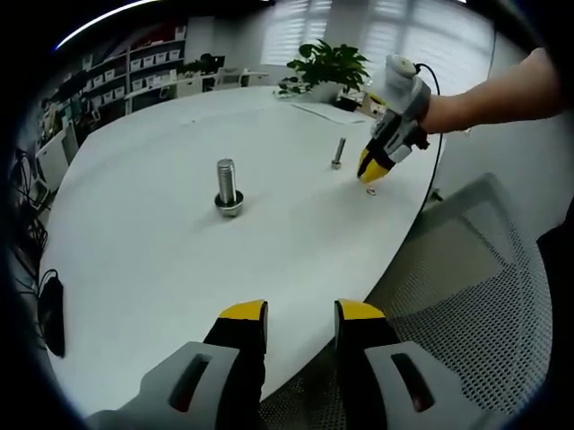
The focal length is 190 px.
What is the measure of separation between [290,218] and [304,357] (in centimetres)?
16.1

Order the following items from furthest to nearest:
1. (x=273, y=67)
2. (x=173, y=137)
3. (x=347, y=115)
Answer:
(x=273, y=67) > (x=347, y=115) > (x=173, y=137)

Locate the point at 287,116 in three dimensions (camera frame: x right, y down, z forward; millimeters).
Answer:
(-34, -326, 549)

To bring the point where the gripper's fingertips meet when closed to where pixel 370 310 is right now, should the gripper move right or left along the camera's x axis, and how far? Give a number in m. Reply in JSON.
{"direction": "right", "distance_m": 0.044}

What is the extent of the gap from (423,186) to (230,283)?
438 millimetres

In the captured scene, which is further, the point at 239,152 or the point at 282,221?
the point at 239,152

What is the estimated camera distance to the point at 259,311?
0.097 m

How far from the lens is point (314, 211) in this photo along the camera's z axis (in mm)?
253

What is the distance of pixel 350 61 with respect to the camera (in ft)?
2.248

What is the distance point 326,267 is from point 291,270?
3.7 cm

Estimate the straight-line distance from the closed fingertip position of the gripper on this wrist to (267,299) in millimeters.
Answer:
51

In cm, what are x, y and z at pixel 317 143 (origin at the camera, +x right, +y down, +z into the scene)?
(4.6, -17.3, 41.6)

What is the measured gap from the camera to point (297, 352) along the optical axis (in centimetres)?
13.1

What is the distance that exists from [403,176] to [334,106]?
2.103 ft

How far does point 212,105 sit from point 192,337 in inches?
30.27

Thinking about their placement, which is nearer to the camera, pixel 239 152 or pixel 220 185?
pixel 220 185

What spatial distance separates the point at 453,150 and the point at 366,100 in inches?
60.55

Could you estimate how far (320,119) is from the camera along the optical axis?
1.912ft

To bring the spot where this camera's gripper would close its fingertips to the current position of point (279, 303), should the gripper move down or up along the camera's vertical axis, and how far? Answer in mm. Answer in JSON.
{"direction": "down", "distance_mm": 27}

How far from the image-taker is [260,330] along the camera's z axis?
81 millimetres

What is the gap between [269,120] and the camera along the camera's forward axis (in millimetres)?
498

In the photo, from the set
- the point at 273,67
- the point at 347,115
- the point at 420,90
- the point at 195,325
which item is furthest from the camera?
the point at 273,67

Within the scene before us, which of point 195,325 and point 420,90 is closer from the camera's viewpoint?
point 195,325

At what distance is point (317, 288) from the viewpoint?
17.7cm

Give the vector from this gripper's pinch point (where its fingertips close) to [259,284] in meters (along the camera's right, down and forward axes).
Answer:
(-0.034, 0.012, 0.047)

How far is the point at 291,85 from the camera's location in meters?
0.728

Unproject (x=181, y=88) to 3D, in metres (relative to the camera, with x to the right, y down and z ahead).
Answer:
(-1.818, -2.032, 2.024)
